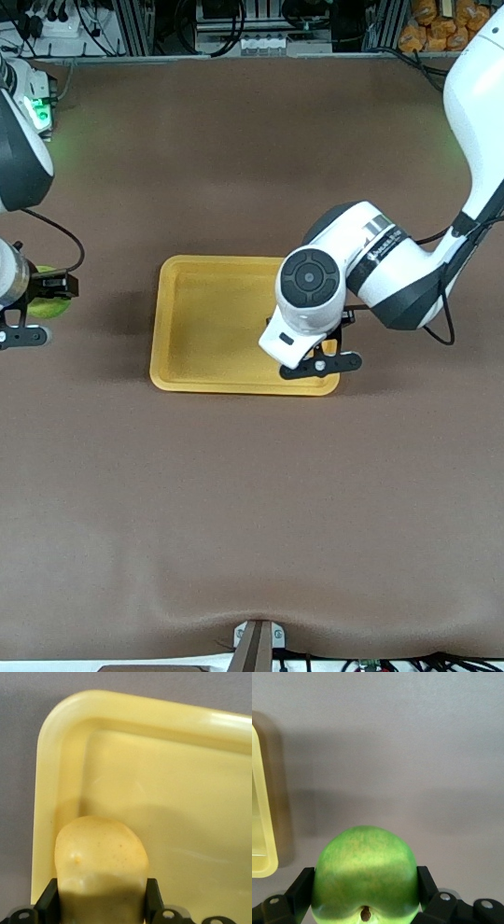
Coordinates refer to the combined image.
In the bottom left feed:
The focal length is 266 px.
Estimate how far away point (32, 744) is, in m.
0.191
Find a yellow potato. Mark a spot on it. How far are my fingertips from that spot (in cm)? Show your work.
Where the fingertips would meet: at (103, 903), depth ≈ 16.4 cm
Yellow potato: at (102, 860), depth ≈ 13.6 cm
Ahead = object depth − fingertip depth = 13.6 − 16.4 = -2.8 cm
Right of the fingertips ≈ 0.1 cm
Down from the fingertips ≈ -3.3 cm
Straight-line distance = √(ahead² + right² + down²) = √((-2.8)² + 0.1² + (-3.3)²) = 4.3 cm
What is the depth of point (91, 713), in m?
0.164
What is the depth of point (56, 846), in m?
0.152
